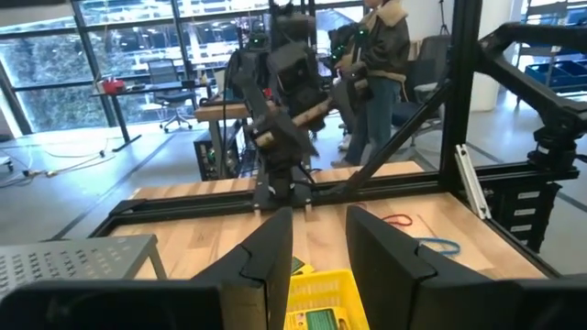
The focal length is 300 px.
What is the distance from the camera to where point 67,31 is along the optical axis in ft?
13.00

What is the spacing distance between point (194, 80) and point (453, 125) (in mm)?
3956

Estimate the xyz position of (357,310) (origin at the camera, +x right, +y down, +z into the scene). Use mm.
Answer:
(70, 163, 337)

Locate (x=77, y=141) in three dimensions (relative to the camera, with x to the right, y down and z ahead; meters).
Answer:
(-3.371, -0.405, 4.548)

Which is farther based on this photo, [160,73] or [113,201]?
[160,73]

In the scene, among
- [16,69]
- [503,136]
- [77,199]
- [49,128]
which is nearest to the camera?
[77,199]

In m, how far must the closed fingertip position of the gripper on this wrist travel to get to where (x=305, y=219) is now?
0.49

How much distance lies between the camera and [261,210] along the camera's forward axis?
62.6 centimetres

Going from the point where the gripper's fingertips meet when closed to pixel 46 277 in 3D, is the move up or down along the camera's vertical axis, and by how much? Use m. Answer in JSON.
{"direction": "down", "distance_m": 0.078}

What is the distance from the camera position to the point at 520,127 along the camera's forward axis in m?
3.24

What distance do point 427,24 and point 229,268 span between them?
3946 millimetres

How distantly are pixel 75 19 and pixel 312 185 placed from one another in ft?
15.62

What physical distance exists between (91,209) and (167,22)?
2.58 metres

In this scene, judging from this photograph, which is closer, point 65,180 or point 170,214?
point 170,214

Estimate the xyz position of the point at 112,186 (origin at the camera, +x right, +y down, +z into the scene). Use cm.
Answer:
(-185.5, 19.0, 298.7)

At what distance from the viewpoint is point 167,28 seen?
385.6 centimetres

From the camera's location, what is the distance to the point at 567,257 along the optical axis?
158.2 centimetres

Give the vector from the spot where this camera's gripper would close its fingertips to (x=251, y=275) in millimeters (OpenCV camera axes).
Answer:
(-19, 2, -51)

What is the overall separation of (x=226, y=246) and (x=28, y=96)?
5.46 meters

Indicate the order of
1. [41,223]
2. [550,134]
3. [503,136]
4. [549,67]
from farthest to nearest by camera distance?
[549,67], [503,136], [41,223], [550,134]

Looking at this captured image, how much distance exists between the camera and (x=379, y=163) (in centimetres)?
60.6

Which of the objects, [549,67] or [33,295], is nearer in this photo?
[33,295]

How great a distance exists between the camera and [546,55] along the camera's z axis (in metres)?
3.65

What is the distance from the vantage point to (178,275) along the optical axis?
1.560ft

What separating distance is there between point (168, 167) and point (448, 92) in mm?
3240

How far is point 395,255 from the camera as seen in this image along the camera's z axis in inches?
2.70

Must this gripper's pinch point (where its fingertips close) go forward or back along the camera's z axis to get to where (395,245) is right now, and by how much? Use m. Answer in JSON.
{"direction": "back", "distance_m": 0.035}
